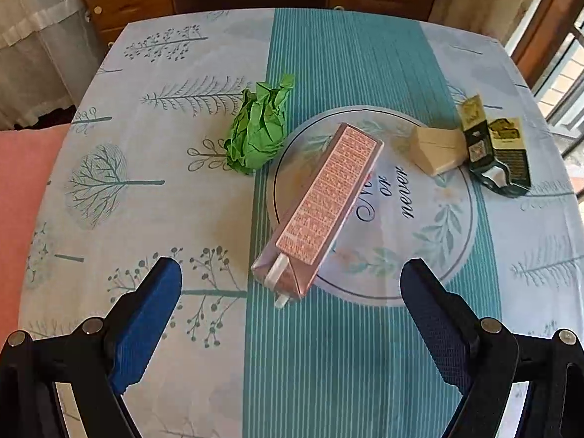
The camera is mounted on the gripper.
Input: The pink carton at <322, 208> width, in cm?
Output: 3.6cm.
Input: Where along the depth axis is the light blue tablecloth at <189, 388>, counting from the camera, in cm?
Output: 18.5cm.
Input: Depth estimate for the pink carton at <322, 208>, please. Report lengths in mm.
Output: 202mm.
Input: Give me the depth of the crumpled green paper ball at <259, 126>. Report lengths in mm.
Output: 251mm.
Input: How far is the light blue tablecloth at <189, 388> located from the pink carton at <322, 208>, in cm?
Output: 17.3cm.
